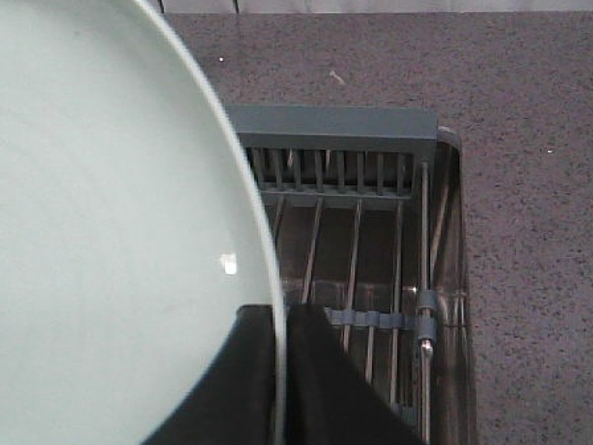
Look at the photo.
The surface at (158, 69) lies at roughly 13.8 cm from the camera.
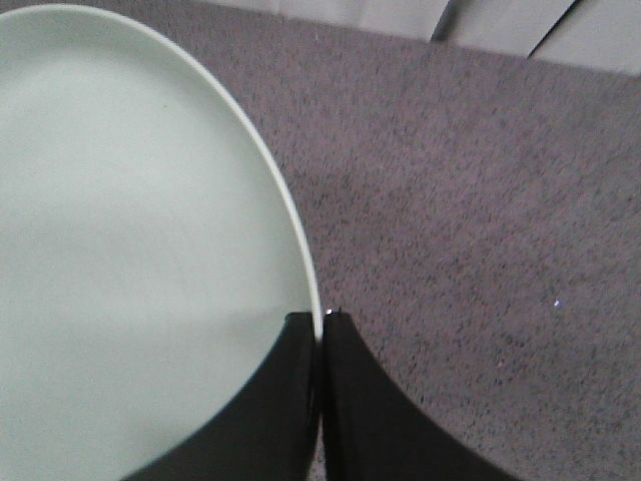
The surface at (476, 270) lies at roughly 37.6 cm from the camera.
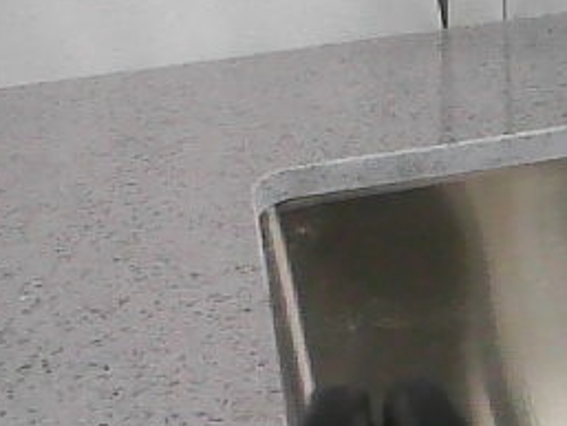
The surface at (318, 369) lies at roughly 46.4 cm from the camera.
